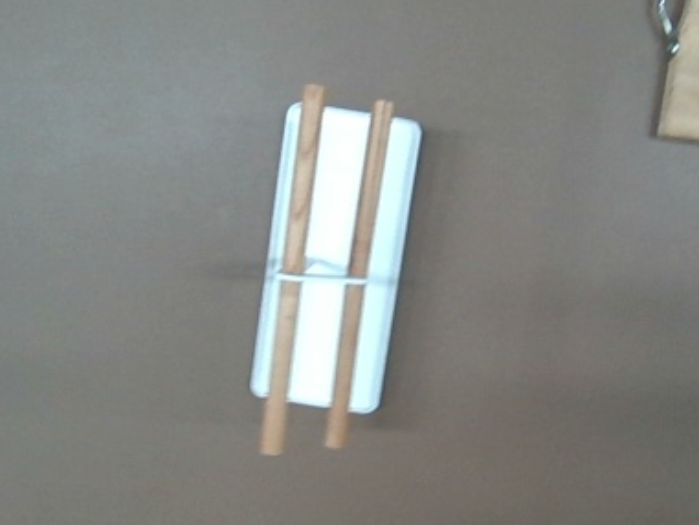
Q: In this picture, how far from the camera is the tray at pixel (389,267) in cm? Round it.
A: 58 centimetres
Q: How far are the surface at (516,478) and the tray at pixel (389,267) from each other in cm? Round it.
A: 21 centimetres
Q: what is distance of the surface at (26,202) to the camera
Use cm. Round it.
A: 60 centimetres
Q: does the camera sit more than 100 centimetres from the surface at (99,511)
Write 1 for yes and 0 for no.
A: 0
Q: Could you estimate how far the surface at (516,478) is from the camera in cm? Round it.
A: 59 centimetres
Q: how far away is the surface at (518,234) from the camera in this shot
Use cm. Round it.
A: 57 centimetres
